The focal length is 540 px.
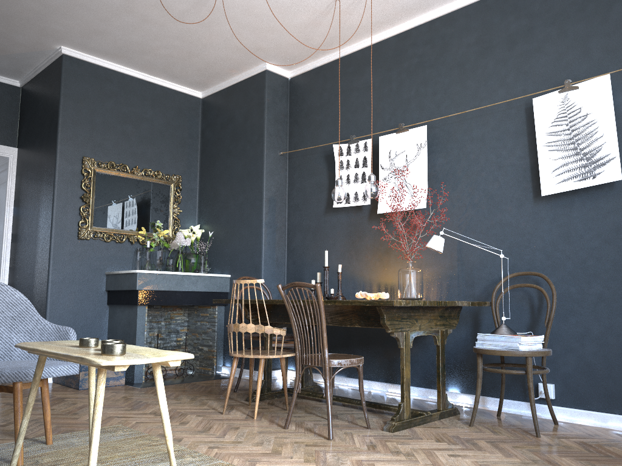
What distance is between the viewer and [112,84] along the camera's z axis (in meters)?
5.24

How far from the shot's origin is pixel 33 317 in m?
2.71

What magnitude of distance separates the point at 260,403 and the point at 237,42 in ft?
10.2

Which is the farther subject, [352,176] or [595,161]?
[352,176]

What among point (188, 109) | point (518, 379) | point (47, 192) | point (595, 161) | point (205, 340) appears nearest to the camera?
point (595, 161)

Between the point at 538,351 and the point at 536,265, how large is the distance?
2.31 ft

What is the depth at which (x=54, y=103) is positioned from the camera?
497cm

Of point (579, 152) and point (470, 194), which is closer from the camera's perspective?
point (579, 152)

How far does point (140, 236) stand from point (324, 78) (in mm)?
2324

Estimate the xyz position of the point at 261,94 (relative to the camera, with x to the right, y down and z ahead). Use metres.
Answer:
(-0.48, -1.43, 5.24)

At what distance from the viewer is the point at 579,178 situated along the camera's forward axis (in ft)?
10.8

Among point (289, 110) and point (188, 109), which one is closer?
point (289, 110)

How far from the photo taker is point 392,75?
450 cm

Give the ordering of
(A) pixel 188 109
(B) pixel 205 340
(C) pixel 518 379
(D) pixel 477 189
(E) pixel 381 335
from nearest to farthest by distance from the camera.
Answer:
(C) pixel 518 379
(D) pixel 477 189
(E) pixel 381 335
(B) pixel 205 340
(A) pixel 188 109

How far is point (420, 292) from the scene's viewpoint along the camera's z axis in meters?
3.84

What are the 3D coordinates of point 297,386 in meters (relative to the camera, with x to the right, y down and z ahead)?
(-0.07, 0.82, 3.03)

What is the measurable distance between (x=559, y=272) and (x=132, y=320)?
3441mm

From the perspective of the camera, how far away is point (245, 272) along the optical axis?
5.17 metres

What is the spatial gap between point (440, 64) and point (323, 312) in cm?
239

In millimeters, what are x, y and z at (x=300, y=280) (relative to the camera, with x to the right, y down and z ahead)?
(-94, 361, 5056)

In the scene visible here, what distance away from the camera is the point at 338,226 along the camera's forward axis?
4.78 meters

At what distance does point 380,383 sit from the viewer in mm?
4285

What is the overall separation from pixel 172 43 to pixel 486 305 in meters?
3.49
